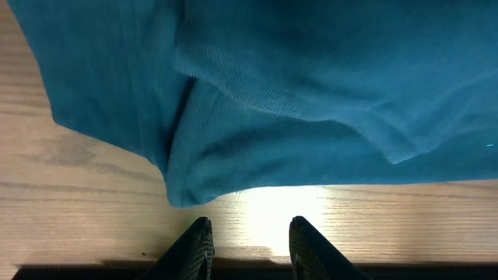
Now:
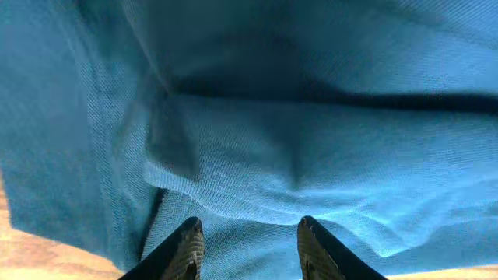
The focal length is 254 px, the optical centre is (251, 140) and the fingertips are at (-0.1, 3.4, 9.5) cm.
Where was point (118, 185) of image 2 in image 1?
[148, 79]
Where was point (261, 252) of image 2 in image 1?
[280, 153]
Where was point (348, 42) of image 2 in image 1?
out of view
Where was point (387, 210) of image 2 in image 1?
[403, 109]
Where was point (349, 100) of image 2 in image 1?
out of view
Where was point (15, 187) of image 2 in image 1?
[54, 83]
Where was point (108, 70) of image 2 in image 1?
out of view
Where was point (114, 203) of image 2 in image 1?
[145, 98]
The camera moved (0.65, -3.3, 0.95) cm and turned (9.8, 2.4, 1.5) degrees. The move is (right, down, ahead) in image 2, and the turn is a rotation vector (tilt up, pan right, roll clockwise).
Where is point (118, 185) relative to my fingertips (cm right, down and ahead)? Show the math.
In image 1: (148, 79)
Lens distortion: small
Without the rotation = (148, 79) rotated by (-9.8, -2.4, -1.5) degrees = (137, 126)
Disparity in y = 126 − 185 = -59 px
Pixels from centre = 126 − 140 = -14 px
Depth = (focal length × move down − pixels from centre × move ahead) ÷ disparity = (254 × (-3.3) − (-14) × 0.95) ÷ (-59) = (-838.2 − (-13.3)) ÷ (-59) = -824.9 ÷ (-59) = 14.0 cm
Right of the camera = (x − centre x) × depth ÷ focal length = (118 − 251) × 14.0 ÷ 254 = -7.3 cm
Down from the camera = (y − centre y) × depth ÷ focal length = (185 − 140) × 14.0 ÷ 254 = 2.5 cm
From the fingertips = (right, down, depth) − fingertips = (-7.3, 2.5, 14.0) − (-0.1, 3.4, 9.5) = (-7.2, -0.9, 4.5) cm
If I closed now, would that point be between the fingertips? no
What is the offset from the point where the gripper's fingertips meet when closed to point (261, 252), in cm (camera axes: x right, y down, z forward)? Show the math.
In image 1: (280, 153)
Lens distortion: small
Without the rotation = (280, 153) rotated by (-9.8, -2.4, -1.5) degrees = (271, 197)
Disparity in y = 197 − 252 = -55 px
Pixels from centre = 197 − 140 = 57 px
Depth = (focal length × move down − pixels from centre × move ahead) ÷ disparity = (254 × (-3.3) − 57 × 0.95) ÷ (-55) = (-838.2 − 54.15) ÷ (-55) = -892.35 ÷ (-55) = 16.2 cm
Right of the camera = (x − centre x) × depth ÷ focal length = (261 − 251) × 16.2 ÷ 254 = 0.6 cm
Down from the camera = (y − centre y) × depth ÷ focal length = (252 − 140) × 16.2 ÷ 254 = 7.1 cm
From the fingertips = (right, down, depth) − fingertips = (0.6, 7.1, 16.2) − (-0.1, 3.4, 9.5) = (0.7, 3.7, 6.7) cm
If I closed now, would that point be between the fingertips? no
